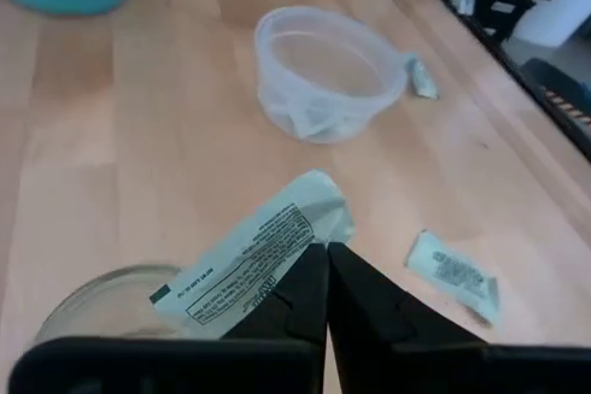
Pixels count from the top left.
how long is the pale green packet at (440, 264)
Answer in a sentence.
My estimate is 0.06 m.
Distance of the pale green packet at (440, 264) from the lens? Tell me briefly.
0.25 m.
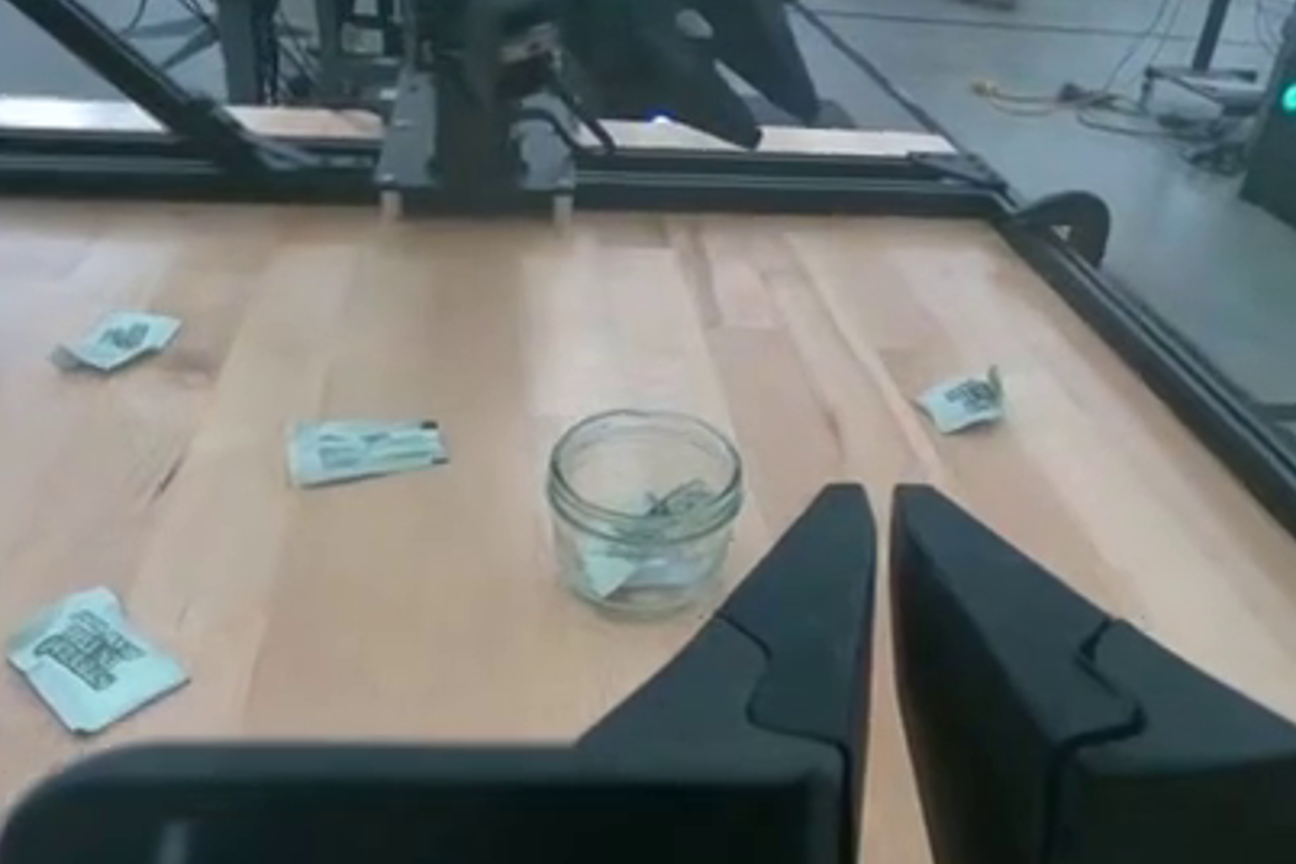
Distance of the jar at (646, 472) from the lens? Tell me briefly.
0.40 m.
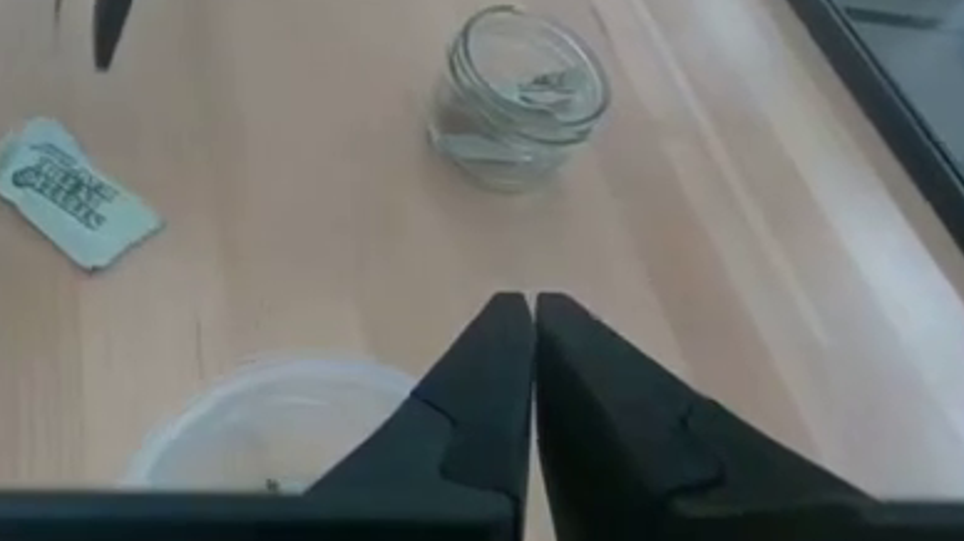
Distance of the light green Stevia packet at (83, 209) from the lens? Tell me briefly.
0.28 m.
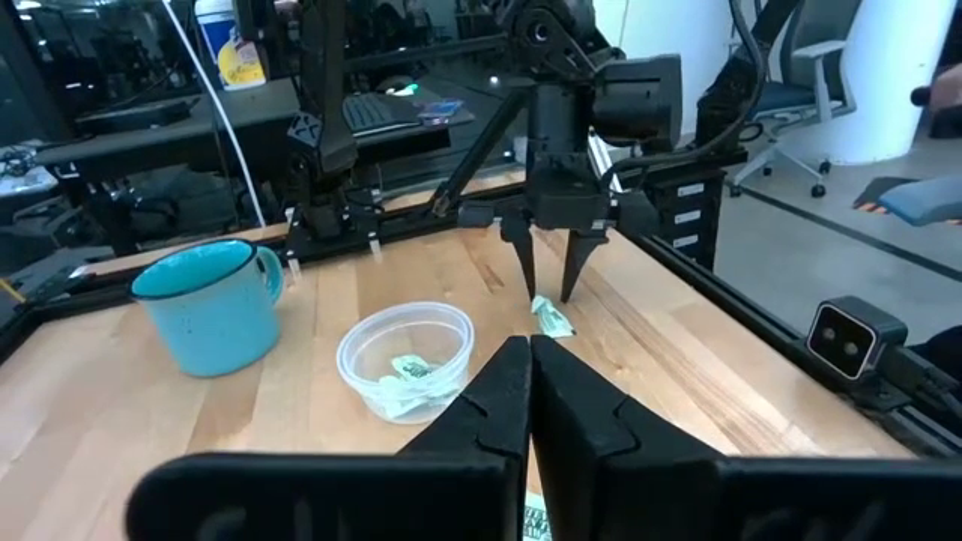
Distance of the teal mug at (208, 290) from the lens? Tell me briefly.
0.41 m.
